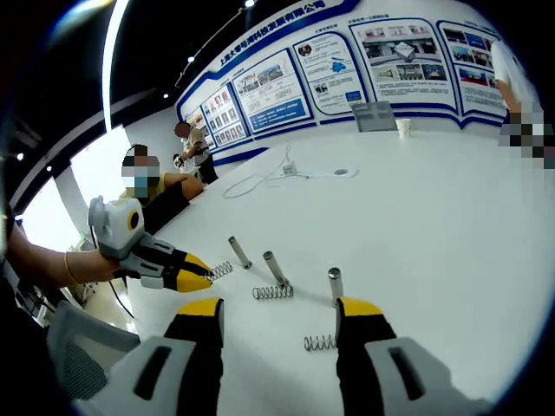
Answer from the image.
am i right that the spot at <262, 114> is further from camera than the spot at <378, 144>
Yep.

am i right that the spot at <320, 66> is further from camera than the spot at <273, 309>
Yep.

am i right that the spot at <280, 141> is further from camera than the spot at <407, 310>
Yep.

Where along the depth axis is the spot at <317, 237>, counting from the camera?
About 289 millimeters.

